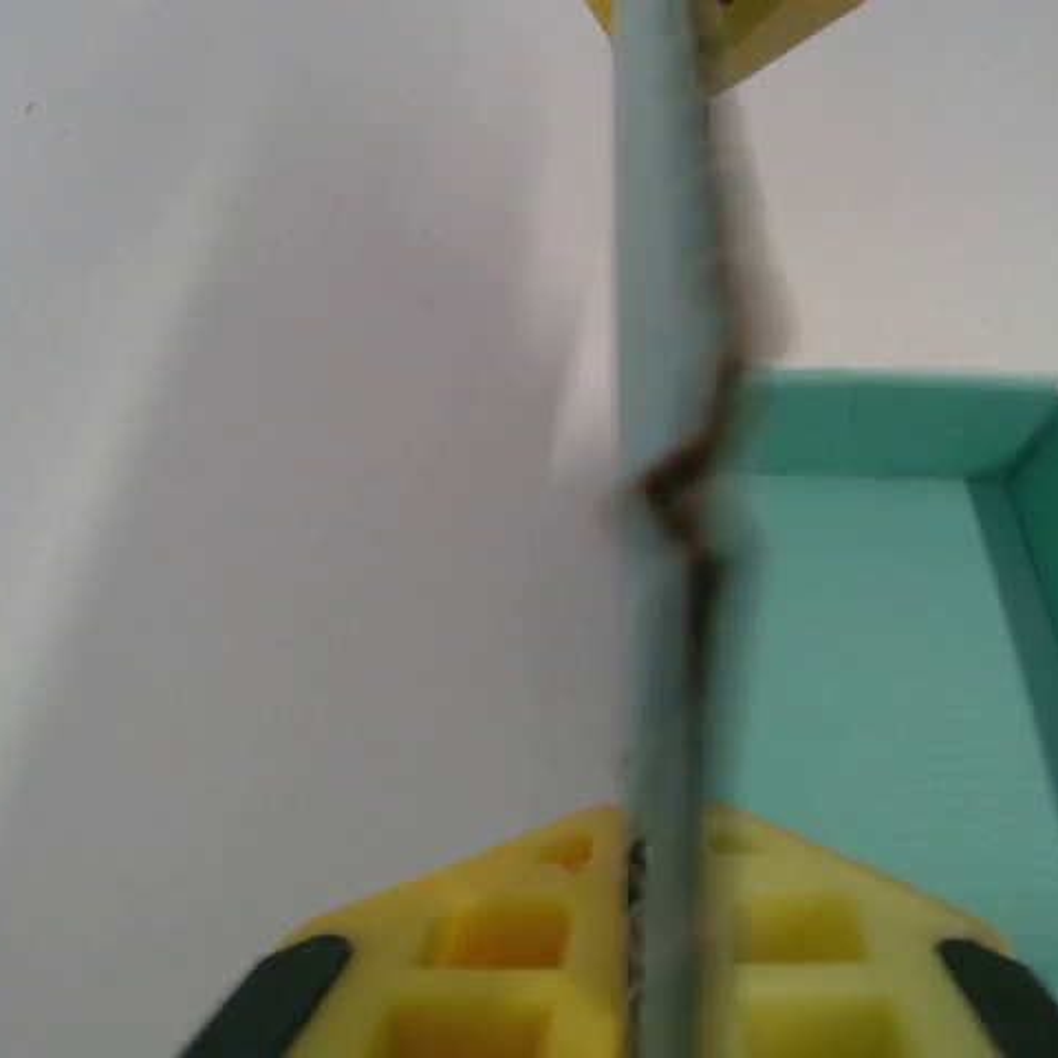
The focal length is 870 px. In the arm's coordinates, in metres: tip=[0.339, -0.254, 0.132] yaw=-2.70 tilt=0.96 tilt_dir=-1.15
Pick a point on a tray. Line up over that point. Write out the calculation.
Tray: at (889, 664)
Spot straight below the gripper: (639, 930)
Error right in the picture ~ 0.066 m
Error up in the picture ~ 0.064 m
Picture right, in the arm's axes = (cos(yaw), sin(yaw)) = (cos(-2.70), sin(-2.70)) = (-0.904, -0.427)
Picture up, in the arm's axes = (-sin(yaw), cos(yaw)) = (0.427, -0.904)
Move = error right * picture right + error up * picture up = 0.066 * (-0.904, -0.427) + 0.064 * (0.427, -0.904) = (-0.032, -0.086) m
Goal = tip + move = (0.339, -0.254) + (-0.032, -0.086) = (0.307, -0.340) m
Length of the move = sqrt((-0.032)**2 + (-0.086)**2) = 0.092 m
Already lined up (within 0.02 m)? 0.092 >= 0.02, so no
